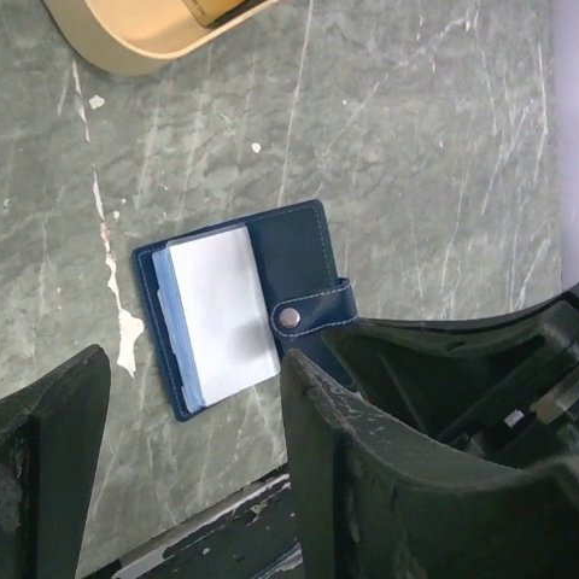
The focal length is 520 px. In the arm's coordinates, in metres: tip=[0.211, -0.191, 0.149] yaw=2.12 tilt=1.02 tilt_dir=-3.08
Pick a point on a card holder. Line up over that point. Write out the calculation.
Card holder: pixel (310, 296)
Where the gripper would land: (31, 318)
Gap right in the image: about 0.117 m
Gap up in the image: about 0.013 m
Image right, in the arm's axes = (cos(yaw), sin(yaw)) = (cos(2.12), sin(2.12)) = (-0.522, 0.853)
Image up, in the arm's axes = (-sin(yaw), cos(yaw)) = (-0.853, -0.522)
Move = gap right * image right + gap up * image up = 0.117 * (-0.522, 0.853) + 0.013 * (-0.853, -0.522) = (-0.072, 0.093) m
Goal = tip + move = (0.211, -0.191) + (-0.072, 0.093) = (0.139, -0.098) m
Distance to move = sqrt((-0.072)^2 + 0.093^2) = 0.118 m
Lined up to begin with (within 0.02 m)? 0.118 >= 0.02, so no
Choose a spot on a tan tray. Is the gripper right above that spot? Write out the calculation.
Tan tray: pixel (164, 35)
Where the gripper would land: (31, 318)
Gap right in the image: about 0.070 m
Gap up in the image: about 0.159 m
Image right, in the arm's axes = (cos(yaw), sin(yaw)) = (cos(2.12), sin(2.12)) = (-0.522, 0.853)
Image up, in the arm's axes = (-sin(yaw), cos(yaw)) = (-0.853, -0.522)
Move = gap right * image right + gap up * image up = 0.070 * (-0.522, 0.853) + 0.159 * (-0.853, -0.522) = (-0.172, -0.023) m
Goal = tip + move = (0.211, -0.191) + (-0.172, -0.023) = (0.039, -0.214) m
Distance to move = sqrt((-0.172)^2 + (-0.023)^2) = 0.174 m
Lined up (within 0.02 m)? 0.174 >= 0.02, so no
